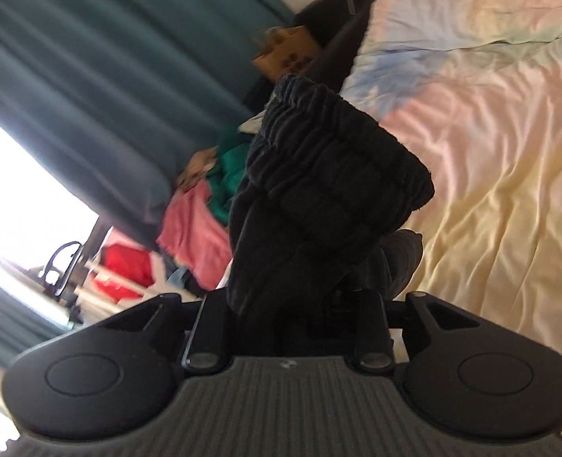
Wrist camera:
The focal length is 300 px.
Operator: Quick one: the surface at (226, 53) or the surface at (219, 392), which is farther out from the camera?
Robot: The surface at (226, 53)
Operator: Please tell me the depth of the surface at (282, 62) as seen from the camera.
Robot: Roughly 130.3 centimetres
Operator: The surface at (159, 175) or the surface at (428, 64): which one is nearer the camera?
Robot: The surface at (428, 64)
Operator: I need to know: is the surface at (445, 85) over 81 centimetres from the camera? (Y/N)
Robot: N
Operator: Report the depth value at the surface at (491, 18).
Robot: Roughly 35.0 centimetres
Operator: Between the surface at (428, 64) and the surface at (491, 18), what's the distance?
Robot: Roughly 18.6 centimetres
